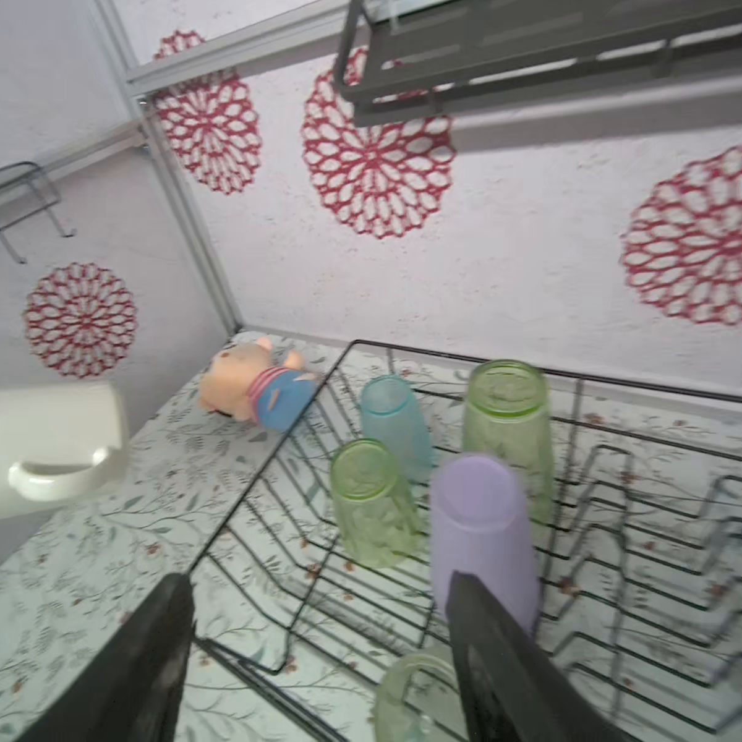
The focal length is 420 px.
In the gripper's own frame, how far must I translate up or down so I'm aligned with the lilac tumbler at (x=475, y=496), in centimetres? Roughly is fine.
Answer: 11 cm down
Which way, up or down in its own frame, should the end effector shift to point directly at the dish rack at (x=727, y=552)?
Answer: down
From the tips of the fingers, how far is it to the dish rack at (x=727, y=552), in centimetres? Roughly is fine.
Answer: 44 cm
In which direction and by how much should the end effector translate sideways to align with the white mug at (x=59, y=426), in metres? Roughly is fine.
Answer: 0.17 m left
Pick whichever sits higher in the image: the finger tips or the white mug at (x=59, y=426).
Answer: the white mug at (x=59, y=426)
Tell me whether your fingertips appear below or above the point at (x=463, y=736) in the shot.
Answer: above
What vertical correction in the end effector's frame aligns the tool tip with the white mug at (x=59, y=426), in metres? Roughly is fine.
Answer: 0.07 m down
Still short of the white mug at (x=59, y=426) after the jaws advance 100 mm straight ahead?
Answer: yes
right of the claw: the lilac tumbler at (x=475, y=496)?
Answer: yes
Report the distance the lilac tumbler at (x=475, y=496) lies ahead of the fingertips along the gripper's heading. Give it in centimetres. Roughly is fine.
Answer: 15 cm
